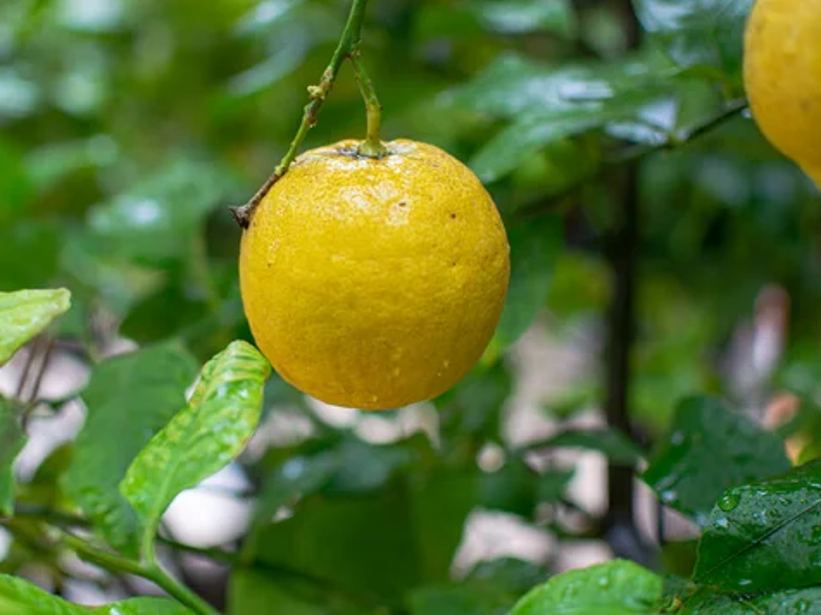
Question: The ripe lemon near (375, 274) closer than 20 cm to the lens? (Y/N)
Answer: N

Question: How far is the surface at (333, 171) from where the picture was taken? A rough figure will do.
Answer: 40 cm

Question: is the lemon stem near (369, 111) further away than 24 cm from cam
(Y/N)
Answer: Y

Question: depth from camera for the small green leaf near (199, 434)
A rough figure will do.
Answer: 38 cm

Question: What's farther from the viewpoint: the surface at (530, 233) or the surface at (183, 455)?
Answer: The surface at (530, 233)

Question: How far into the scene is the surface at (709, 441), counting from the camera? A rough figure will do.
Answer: 49 cm

